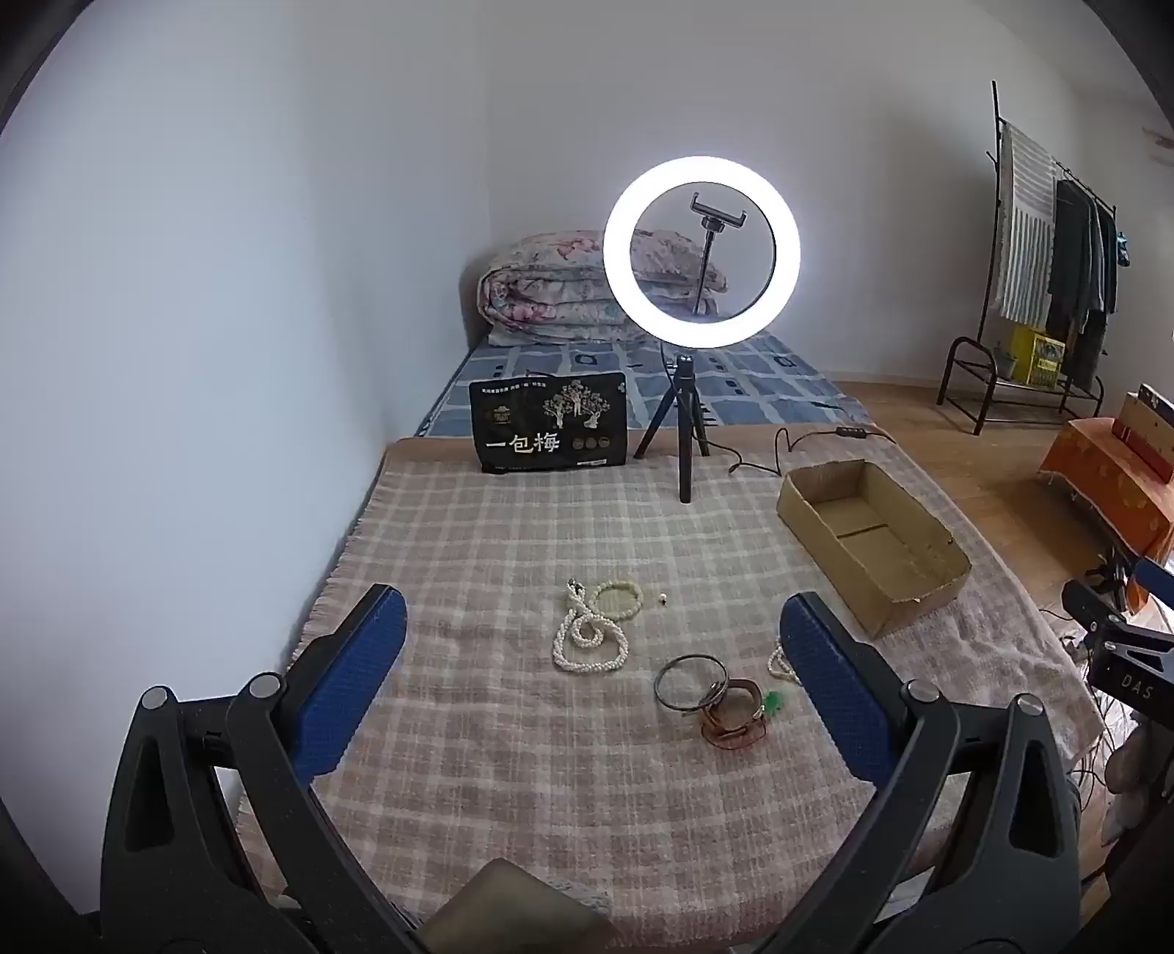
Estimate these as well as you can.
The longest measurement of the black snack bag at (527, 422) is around 23.5cm.
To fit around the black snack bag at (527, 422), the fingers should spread 14.3cm.
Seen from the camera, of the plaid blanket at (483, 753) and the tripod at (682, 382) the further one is the tripod.
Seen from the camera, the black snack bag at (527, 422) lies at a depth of 67.8cm.
